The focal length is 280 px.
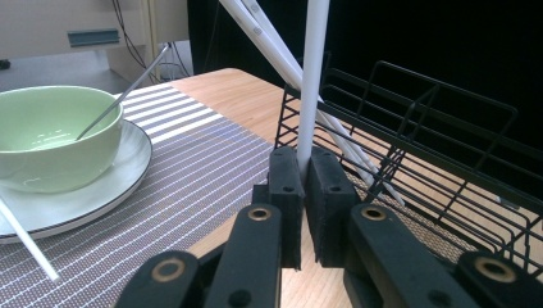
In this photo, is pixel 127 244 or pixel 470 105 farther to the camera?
pixel 470 105

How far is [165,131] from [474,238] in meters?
0.386

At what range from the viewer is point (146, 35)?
1.411 m

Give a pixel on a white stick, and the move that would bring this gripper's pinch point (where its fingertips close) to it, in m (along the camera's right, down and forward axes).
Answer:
[311, 77], offset (0.003, -0.031, -0.028)

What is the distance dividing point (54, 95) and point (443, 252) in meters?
0.419

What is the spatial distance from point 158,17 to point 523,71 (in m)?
1.475

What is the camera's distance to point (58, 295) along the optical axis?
0.193m

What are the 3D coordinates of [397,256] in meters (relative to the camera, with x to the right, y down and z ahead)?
(0.026, 0.021, 0.056)

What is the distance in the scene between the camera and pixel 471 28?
2.138 feet

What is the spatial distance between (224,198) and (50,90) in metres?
0.208

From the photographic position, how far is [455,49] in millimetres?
693

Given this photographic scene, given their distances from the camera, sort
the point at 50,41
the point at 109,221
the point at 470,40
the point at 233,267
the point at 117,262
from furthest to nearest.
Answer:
the point at 50,41 → the point at 470,40 → the point at 109,221 → the point at 117,262 → the point at 233,267

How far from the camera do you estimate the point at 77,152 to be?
219mm

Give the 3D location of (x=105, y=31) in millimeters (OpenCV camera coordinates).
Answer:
(-769, -565, 1272)

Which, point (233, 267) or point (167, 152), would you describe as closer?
point (233, 267)

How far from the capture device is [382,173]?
8.09 inches

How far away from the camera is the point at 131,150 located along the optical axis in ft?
1.010

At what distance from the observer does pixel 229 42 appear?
1362 millimetres
